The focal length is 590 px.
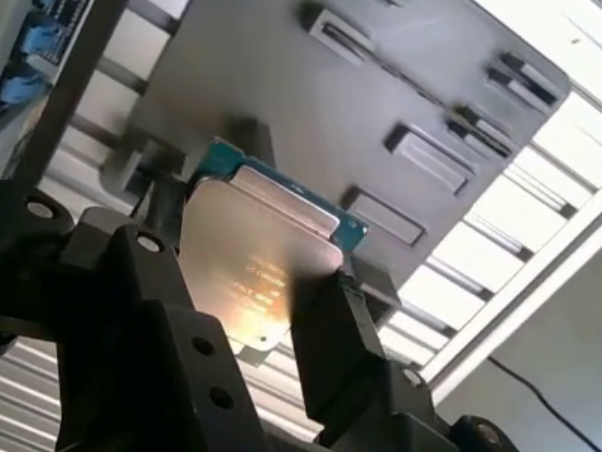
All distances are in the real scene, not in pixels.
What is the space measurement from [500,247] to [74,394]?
38.5 cm

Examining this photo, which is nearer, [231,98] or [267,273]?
[267,273]

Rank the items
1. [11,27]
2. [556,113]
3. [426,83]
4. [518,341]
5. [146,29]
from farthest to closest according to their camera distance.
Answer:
[518,341] → [556,113] → [426,83] → [146,29] → [11,27]

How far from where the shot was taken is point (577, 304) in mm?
1514

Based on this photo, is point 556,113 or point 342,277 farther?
point 556,113

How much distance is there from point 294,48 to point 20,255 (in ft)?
0.931

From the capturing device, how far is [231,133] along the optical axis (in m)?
0.365

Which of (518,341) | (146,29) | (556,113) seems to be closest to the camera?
(146,29)

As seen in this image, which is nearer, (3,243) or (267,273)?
(3,243)

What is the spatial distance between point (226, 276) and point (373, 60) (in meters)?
0.245

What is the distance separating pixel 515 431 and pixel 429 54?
5.234ft

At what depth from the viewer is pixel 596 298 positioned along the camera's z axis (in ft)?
4.963

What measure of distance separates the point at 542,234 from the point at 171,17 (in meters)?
0.286

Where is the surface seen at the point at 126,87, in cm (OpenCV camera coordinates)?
(-10.4, -8.3, 35.2)

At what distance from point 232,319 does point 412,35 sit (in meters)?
0.256

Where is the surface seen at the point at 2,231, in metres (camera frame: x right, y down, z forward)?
(-0.047, 0.001, 0.088)

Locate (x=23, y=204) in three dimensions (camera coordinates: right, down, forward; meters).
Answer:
(-0.049, -0.004, 0.100)

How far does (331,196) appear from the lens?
392 millimetres

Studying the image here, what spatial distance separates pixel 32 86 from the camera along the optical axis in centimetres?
21.6

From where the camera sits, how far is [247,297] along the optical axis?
0.148 meters

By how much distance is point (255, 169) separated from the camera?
0.455 feet

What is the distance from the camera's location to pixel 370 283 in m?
0.387

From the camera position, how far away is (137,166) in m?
0.331
